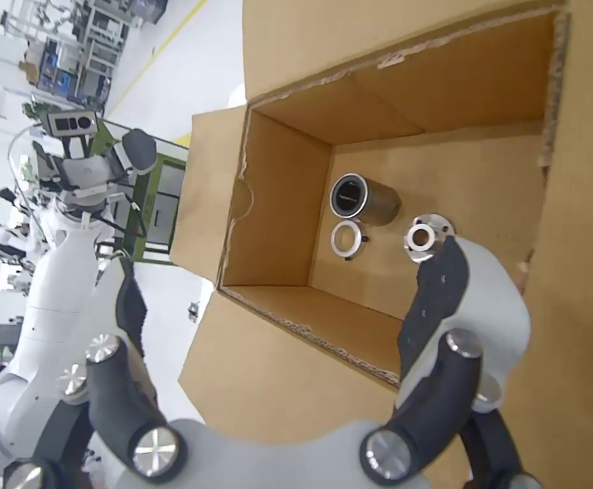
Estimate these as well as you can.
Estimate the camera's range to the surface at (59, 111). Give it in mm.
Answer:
Estimated at 395mm.
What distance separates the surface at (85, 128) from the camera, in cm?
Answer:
Roughly 42cm.
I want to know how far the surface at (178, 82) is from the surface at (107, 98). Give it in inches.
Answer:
Just about 118in.
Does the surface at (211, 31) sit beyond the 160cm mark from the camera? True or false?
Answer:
true
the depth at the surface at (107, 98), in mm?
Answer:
It's 5003mm away.
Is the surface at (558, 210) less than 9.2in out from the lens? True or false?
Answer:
true
